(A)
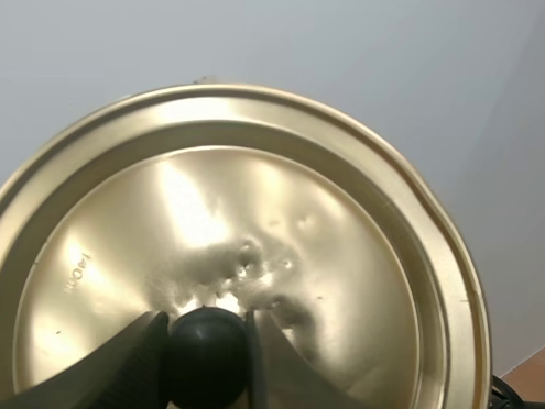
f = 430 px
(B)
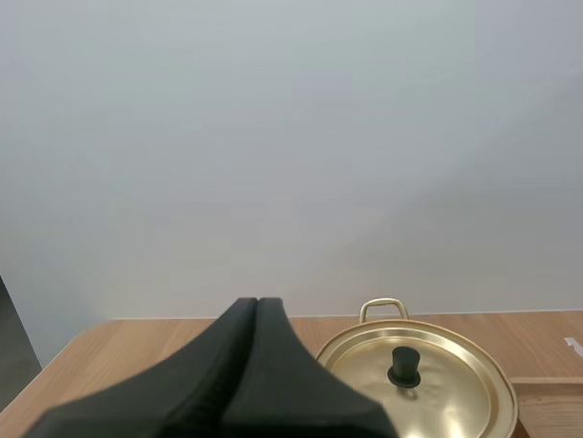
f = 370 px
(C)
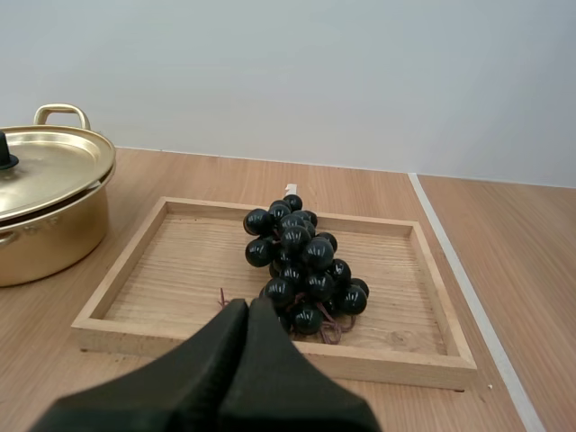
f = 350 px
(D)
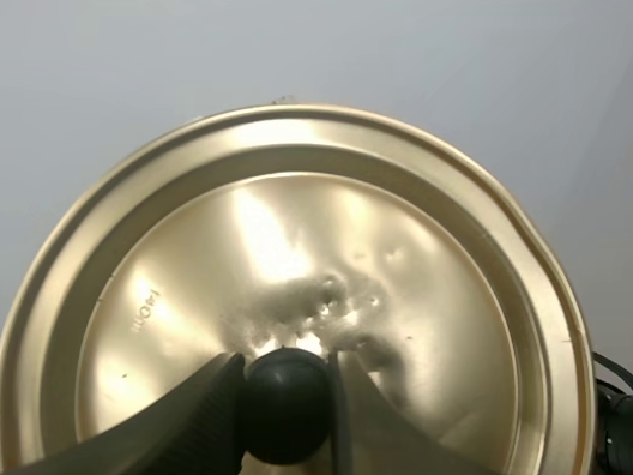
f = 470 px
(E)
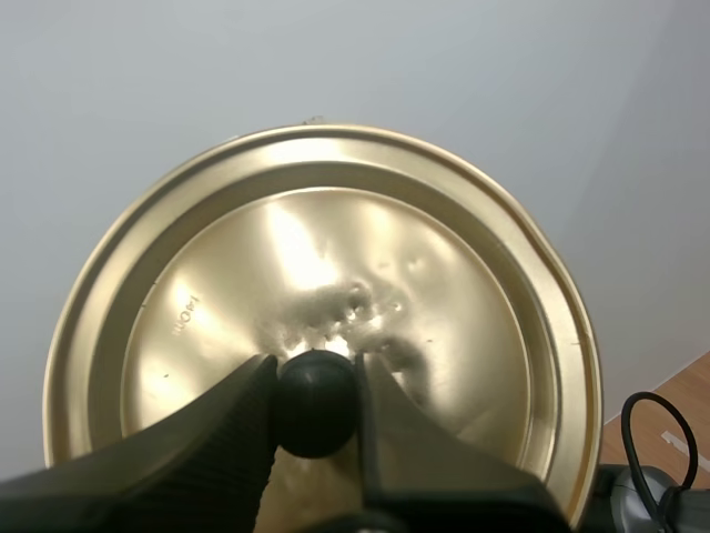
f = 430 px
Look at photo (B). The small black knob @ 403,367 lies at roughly 12 inches from the camera.
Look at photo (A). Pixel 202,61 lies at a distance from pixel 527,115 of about 15 inches.
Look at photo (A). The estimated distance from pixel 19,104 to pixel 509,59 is 20 inches.
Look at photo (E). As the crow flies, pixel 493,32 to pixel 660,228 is 13 inches.
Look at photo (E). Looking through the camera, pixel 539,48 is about 17 inches away.
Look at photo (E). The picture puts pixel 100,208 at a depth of 15 inches.
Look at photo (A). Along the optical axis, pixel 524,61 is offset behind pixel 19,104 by 5 inches.
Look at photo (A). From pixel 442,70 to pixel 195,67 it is 10 inches.
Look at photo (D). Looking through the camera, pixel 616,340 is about 23 inches away.
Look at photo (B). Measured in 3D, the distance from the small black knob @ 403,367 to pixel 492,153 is 11 inches.
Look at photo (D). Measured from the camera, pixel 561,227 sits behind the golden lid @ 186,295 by 14 inches.
